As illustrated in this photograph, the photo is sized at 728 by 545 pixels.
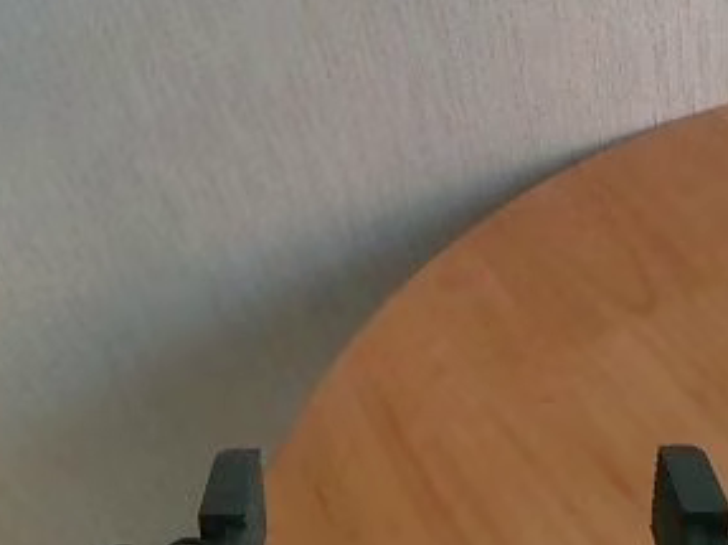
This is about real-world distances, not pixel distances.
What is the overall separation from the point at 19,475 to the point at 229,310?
19.0cm

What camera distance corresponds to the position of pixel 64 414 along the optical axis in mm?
616

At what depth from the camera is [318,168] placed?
522 mm

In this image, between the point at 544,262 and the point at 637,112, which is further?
the point at 637,112

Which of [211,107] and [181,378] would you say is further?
[181,378]

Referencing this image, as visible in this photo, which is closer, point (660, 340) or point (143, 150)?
point (660, 340)

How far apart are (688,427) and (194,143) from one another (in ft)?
0.900

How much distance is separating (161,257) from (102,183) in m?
0.056

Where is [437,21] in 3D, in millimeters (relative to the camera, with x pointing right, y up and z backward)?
(36, 122, -476)

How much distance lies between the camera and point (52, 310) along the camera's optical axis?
1.850 feet

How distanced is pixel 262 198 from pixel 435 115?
0.102 meters

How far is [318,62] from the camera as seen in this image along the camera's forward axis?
48.3 cm

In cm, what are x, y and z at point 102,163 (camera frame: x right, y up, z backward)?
(-13.2, 5.6, -50.7)

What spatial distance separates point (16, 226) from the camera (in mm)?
526

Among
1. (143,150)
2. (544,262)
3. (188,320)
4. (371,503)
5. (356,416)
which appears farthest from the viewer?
(188,320)

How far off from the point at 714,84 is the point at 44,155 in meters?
0.348

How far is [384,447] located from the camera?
41.6cm

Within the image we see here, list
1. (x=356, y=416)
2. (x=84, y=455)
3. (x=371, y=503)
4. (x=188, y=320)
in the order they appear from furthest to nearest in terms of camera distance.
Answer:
(x=84, y=455), (x=188, y=320), (x=356, y=416), (x=371, y=503)

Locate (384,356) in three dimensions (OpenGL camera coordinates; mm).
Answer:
(9, -37, -455)

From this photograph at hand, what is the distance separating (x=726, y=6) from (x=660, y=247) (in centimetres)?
13.3

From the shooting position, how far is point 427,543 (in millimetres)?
376

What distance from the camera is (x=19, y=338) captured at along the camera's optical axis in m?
0.575

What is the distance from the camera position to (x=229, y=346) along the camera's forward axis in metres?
0.595
